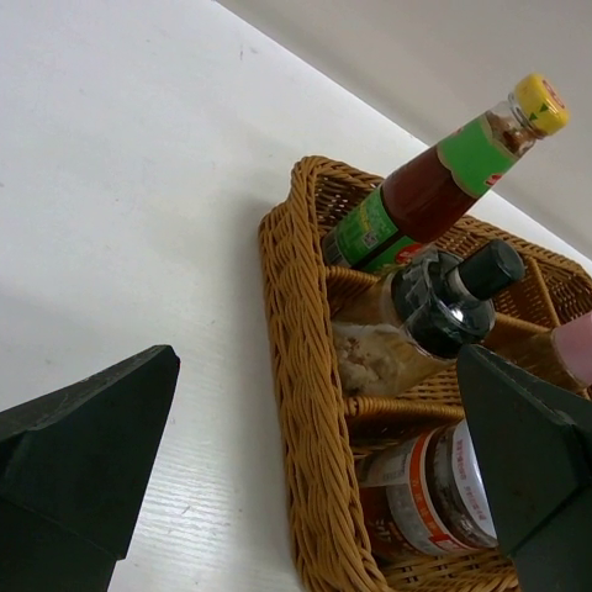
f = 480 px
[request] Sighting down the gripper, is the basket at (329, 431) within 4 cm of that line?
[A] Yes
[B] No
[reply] B
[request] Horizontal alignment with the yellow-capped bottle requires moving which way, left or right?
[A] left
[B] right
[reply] B
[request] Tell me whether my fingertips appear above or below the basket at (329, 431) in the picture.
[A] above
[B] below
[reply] A
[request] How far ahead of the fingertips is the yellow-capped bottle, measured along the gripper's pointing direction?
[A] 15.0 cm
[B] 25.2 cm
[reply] A
